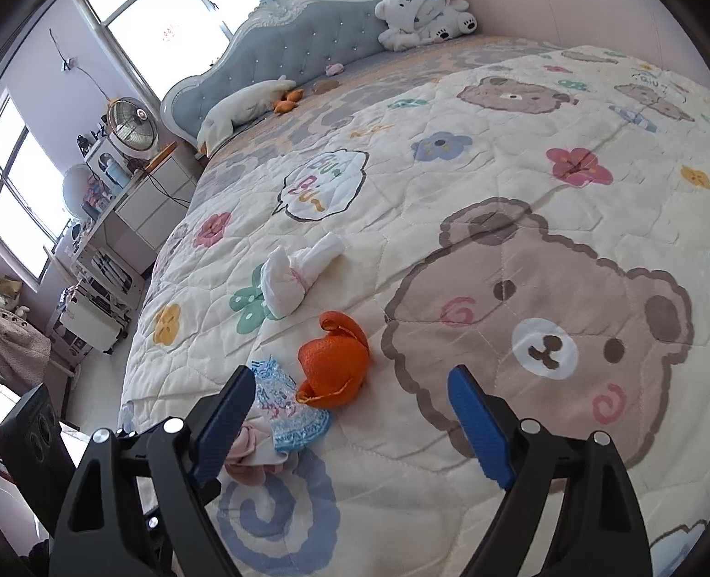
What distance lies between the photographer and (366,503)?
0.411 ft

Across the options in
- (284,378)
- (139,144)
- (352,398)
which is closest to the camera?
(352,398)

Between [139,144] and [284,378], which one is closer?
[284,378]

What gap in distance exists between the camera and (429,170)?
0.293m

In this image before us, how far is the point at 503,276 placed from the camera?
7.12 inches

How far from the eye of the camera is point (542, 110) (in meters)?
0.303

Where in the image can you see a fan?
[133,127]

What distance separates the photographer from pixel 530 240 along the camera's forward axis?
0.188m

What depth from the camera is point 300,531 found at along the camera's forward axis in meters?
0.123

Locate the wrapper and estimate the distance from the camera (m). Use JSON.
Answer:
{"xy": [287, 407], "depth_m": 0.183}

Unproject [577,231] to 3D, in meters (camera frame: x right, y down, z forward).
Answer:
(0.181, -0.047, 0.173)

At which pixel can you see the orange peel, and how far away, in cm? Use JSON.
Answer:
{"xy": [335, 361], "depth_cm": 16.9}

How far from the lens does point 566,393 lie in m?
0.118

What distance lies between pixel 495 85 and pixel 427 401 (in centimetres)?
61.1

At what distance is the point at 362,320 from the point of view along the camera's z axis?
20.9cm

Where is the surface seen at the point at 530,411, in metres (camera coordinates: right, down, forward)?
(0.097, 0.068, 0.123)

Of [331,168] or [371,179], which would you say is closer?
[371,179]

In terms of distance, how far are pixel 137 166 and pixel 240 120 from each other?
2.711 feet

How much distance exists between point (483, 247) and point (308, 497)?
0.216 meters

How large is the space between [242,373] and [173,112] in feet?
6.698
